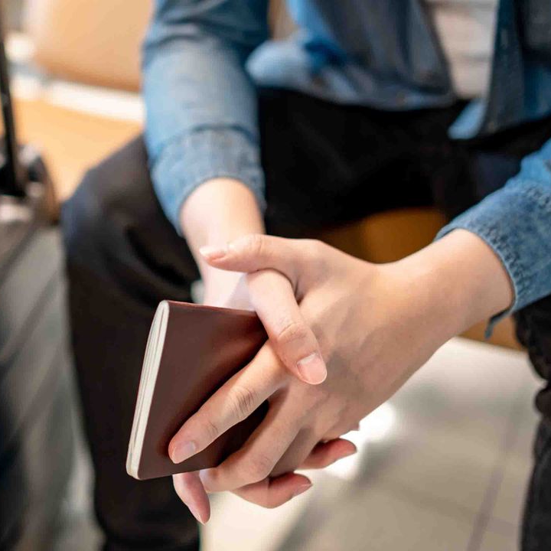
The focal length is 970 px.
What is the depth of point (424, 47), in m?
0.86
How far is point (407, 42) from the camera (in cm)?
88.0
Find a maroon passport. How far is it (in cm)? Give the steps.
Position in the image: (190, 383)
Edge pixels: (153, 477), (220, 308)
Size in the image = sqrt((220 - 153)^2 + (477 - 308)^2) = 182 px
Actual size: about 11.8 cm
Depth = focal length * actual size / size in the image = 970 * 11.8 / 182 = 62.9 cm
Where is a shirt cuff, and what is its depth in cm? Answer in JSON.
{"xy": [527, 239], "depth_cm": 68.6}
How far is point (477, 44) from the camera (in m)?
0.87
